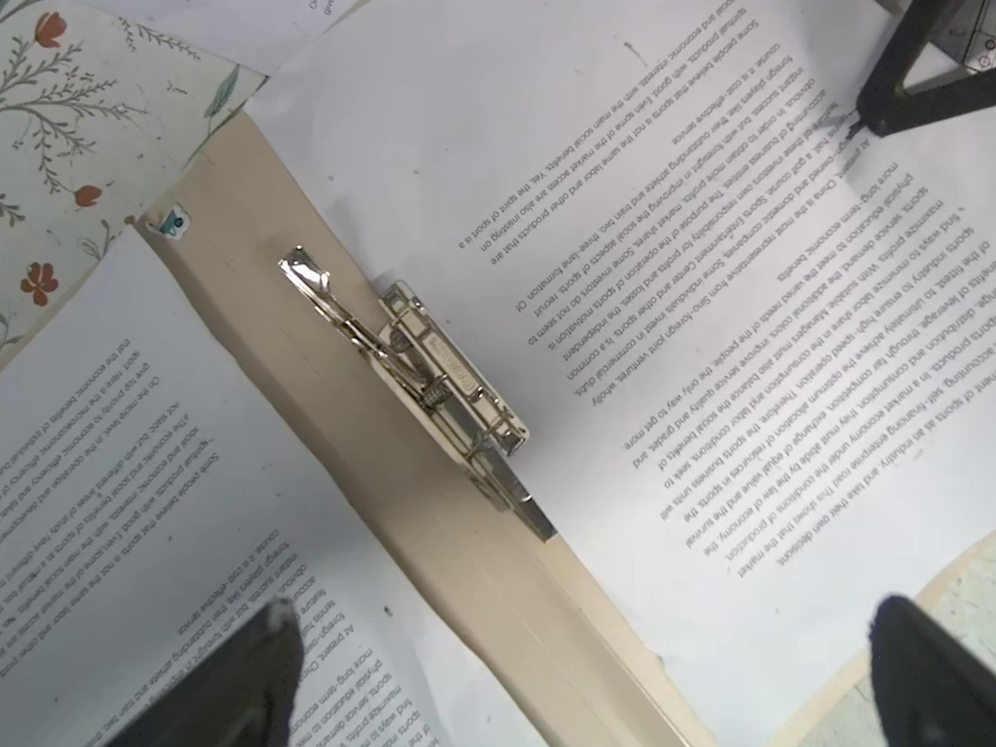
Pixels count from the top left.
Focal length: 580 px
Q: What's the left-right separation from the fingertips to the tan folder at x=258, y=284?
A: From here, 12.9 centimeters left.
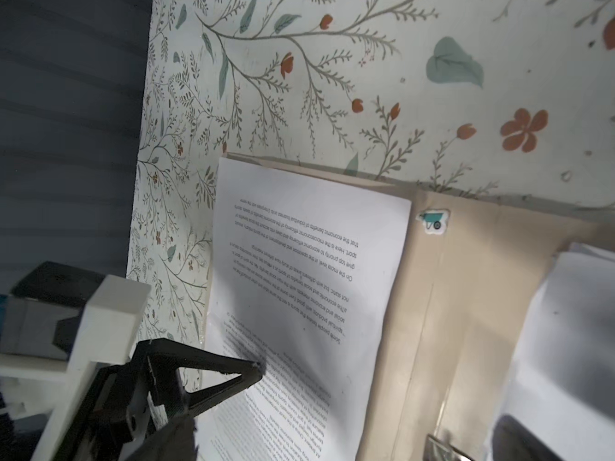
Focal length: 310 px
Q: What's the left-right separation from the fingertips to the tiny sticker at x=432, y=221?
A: From here, 4.5 centimeters right.
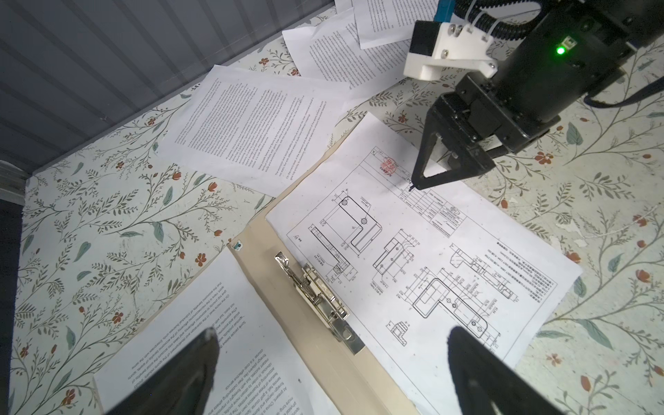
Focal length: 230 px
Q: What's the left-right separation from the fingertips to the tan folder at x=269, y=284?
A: From here, 7.5 centimeters left.
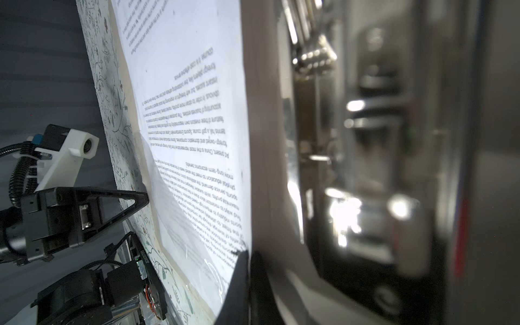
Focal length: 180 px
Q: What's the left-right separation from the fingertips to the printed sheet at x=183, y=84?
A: From here, 3.7 centimeters left.
